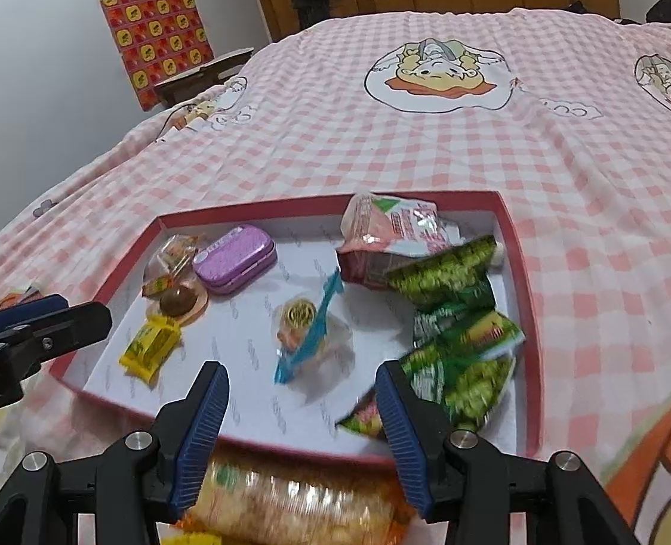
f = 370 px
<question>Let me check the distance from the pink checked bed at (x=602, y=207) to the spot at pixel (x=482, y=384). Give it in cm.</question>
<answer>19.8 cm</answer>
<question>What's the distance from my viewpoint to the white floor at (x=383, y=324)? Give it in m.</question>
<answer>0.202 m</answer>
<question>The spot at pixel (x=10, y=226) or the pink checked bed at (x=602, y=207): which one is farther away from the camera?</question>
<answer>The spot at pixel (x=10, y=226)</answer>
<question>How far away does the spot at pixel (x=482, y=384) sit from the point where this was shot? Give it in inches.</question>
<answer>5.5 in</answer>
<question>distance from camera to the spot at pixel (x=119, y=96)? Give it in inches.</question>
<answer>62.9 in</answer>
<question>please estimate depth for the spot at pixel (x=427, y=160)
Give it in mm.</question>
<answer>347 mm</answer>
